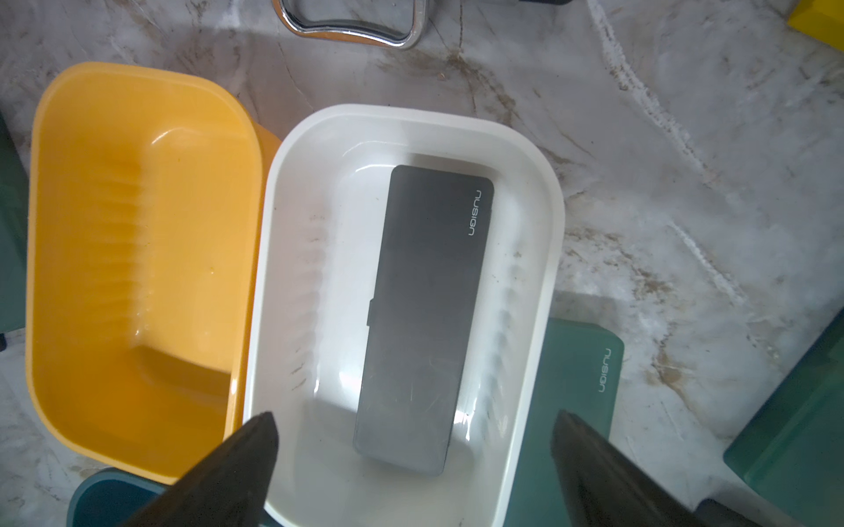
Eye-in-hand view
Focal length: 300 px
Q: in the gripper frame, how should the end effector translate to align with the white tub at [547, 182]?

6.3 cm to the right, 5.6 cm up

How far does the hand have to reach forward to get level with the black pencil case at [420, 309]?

about 10.3 cm

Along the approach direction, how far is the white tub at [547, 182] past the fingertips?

about 8.4 cm

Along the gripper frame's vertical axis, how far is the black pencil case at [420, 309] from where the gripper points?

2.8 cm down

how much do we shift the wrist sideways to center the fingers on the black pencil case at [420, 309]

0.1 cm to the right

